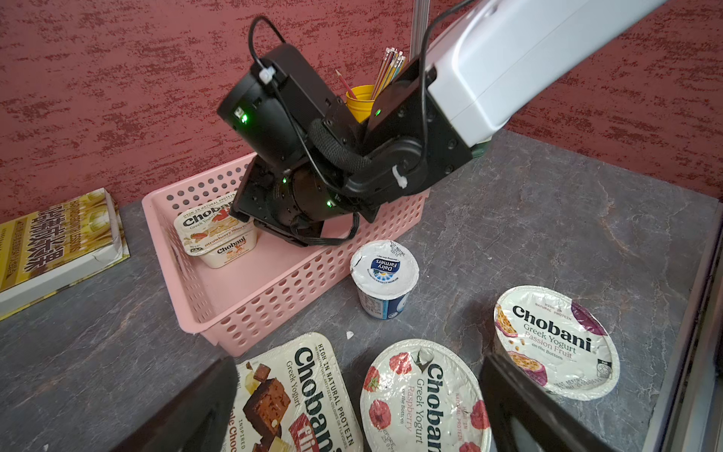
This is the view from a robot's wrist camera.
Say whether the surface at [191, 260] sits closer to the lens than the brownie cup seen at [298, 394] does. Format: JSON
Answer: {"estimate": false}
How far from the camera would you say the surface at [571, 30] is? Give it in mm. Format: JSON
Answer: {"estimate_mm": 110}
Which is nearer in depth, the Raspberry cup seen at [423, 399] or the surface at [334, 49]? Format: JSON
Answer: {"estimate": "Raspberry cup seen at [423, 399]"}
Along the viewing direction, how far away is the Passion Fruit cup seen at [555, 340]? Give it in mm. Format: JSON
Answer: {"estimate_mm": 226}
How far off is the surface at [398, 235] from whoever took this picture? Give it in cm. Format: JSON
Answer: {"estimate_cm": 38.9}
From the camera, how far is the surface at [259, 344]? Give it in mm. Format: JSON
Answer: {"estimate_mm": 287}
